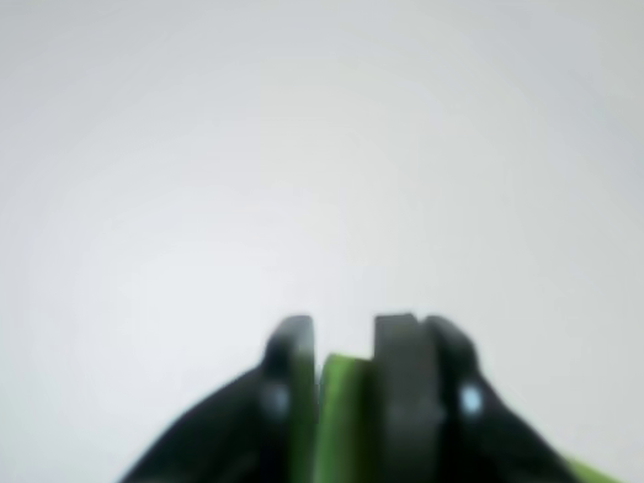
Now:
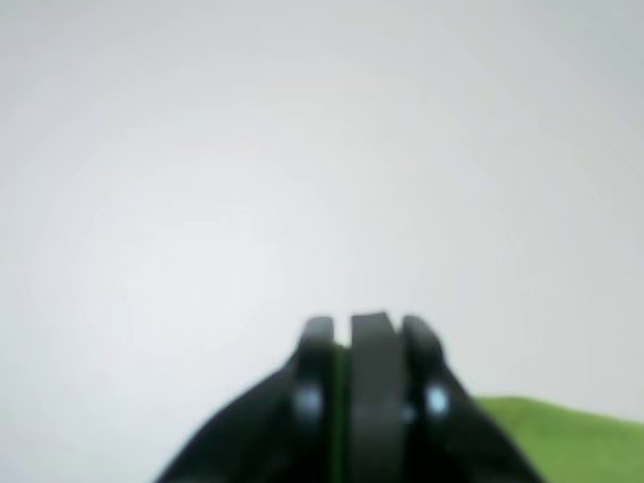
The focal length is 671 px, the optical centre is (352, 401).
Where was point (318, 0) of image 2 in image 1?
[364, 64]
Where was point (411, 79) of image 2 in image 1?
[457, 149]
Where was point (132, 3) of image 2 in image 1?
[173, 59]
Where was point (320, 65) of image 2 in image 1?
[365, 132]
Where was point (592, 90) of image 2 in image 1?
[640, 167]
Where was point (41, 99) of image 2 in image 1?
[74, 156]
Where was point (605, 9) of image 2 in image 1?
out of view
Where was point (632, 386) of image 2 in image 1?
out of view
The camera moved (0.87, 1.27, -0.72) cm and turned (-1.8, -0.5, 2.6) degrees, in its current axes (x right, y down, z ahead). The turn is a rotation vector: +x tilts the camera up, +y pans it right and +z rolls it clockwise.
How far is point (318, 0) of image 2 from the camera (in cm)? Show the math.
In image 1: (364, 64)
Lens distortion: small
With the camera's turn undone = (364, 64) rotated by (1.8, 0.5, -2.6) degrees = (354, 37)
Disparity in y = 37 - 0 = 37 px
Pixels from centre = 37 - 401 = -364 px
Depth = (focal length × move down - pixels from centre × move ahead) / disparity = (671 × 1.27 - (-364) × (-0.72)) / 37 = (852.17 - 262.08) / 37 = 590.09 / 37 = 15.9 cm
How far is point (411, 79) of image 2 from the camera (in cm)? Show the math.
In image 1: (457, 149)
Lens distortion: small
With the camera's turn undone = (457, 149) rotated by (1.8, 0.5, -2.6) degrees = (452, 120)
Disparity in x = 452 - 411 = 41 px
Pixels from centre = 452 - 352 = 100 px
Depth = (focal length × move right - pixels from centre × move ahead) / disparity = (671 × 0.87 - 100 × (-0.72)) / 41 = (583.77 - (-72)) / 41 = 655.77 / 41 = 16.0 cm
